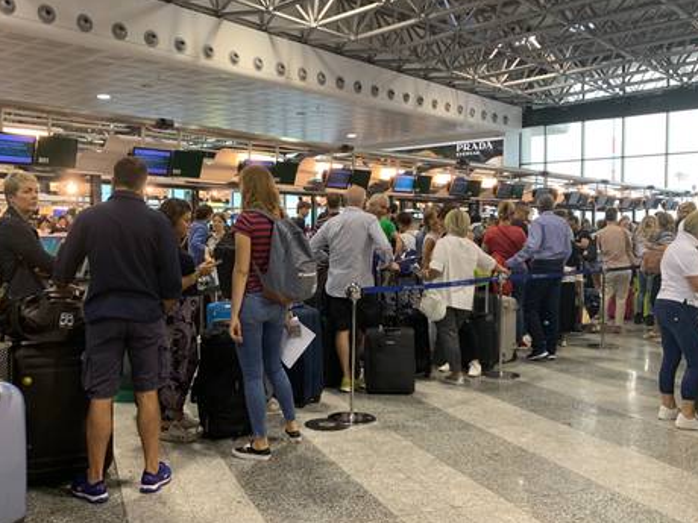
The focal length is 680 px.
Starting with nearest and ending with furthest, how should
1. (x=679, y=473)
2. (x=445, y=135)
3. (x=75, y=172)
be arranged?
(x=679, y=473)
(x=75, y=172)
(x=445, y=135)

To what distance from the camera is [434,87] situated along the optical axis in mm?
18846

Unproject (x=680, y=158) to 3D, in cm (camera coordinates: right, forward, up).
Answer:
(1043, 2233, 326)

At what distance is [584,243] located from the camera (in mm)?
9484

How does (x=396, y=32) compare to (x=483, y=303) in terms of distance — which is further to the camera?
(x=396, y=32)

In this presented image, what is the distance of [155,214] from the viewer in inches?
122

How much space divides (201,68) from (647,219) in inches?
315

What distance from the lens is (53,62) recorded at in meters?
11.8

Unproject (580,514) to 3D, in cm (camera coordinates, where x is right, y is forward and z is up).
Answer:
(104, 315, -114)

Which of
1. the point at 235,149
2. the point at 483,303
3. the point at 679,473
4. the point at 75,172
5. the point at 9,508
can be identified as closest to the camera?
the point at 9,508

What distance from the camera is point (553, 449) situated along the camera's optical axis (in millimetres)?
4106

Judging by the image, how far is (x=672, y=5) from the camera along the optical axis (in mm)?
13635

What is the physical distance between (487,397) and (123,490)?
301cm

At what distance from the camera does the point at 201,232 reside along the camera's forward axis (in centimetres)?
767

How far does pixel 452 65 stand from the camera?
17503 millimetres

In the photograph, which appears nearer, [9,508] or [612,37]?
[9,508]

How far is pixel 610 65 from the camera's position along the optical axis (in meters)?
18.9

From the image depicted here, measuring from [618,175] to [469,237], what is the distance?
1928cm

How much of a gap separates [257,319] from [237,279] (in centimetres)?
23

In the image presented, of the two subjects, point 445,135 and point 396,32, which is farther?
point 445,135

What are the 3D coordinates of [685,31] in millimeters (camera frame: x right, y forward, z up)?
(7903, 16704, 5442)

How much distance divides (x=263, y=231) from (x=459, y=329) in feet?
10.2

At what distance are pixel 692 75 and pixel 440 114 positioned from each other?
7362 mm
